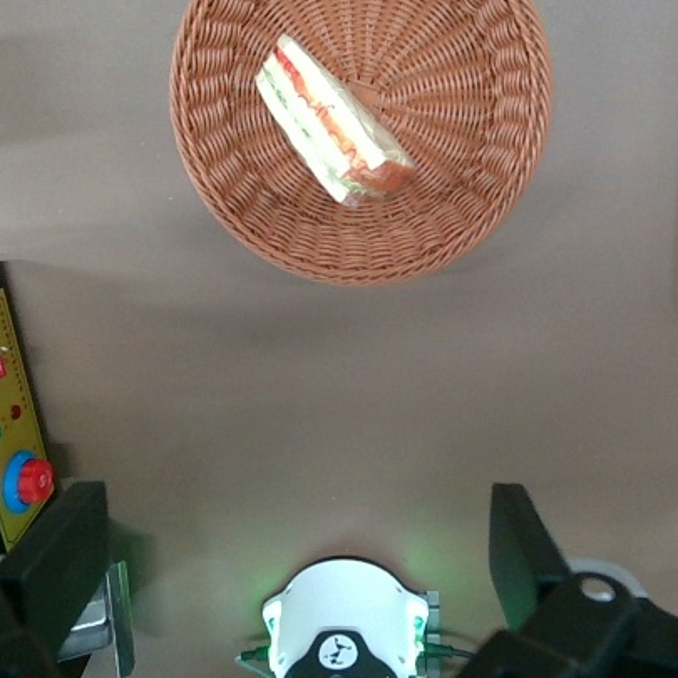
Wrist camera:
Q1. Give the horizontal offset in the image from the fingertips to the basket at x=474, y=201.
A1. 0.116 m to the right

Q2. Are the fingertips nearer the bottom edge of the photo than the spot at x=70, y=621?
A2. No

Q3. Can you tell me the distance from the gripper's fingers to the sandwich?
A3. 0.345 m

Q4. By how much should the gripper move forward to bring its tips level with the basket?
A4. 0.394 m

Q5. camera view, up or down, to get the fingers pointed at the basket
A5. Up

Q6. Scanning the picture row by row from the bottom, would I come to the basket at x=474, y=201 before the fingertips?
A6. No

